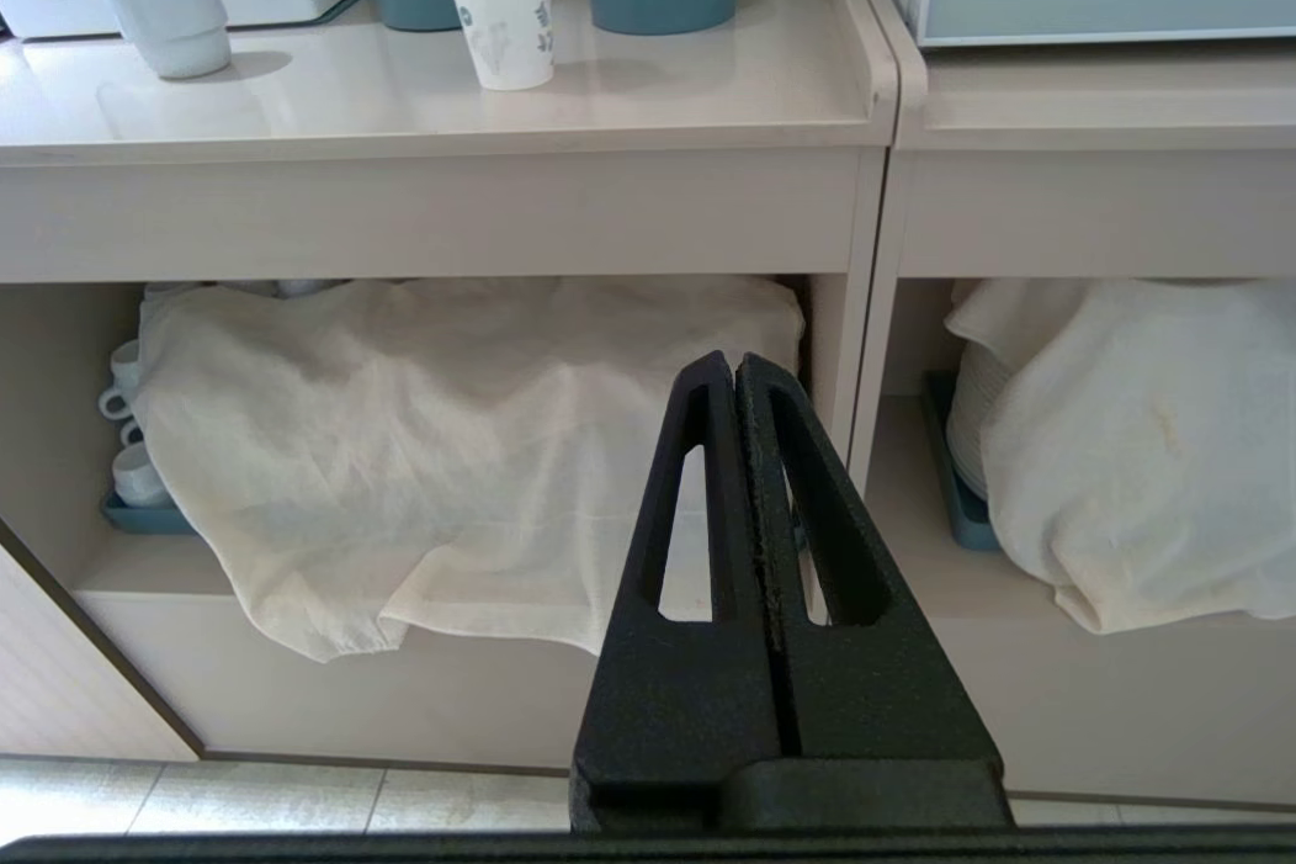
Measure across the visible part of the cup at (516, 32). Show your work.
True size ≈ 5.7 cm
Edges: (465, 34), (552, 32)
Size in the image = √((552 − 465)² + (34 − 32)²) = 87 px
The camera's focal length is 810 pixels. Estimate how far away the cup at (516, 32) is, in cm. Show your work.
Depth = focal length × true size / size in the image = 810 × 5.7 / 87 = 53.1 cm
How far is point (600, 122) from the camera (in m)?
0.490
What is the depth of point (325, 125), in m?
0.518
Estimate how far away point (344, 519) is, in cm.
85.2
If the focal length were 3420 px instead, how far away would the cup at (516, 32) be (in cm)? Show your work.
Depth = focal length × true size / size in the image = 3420 × 5.7 / 87 = 224.1 cm
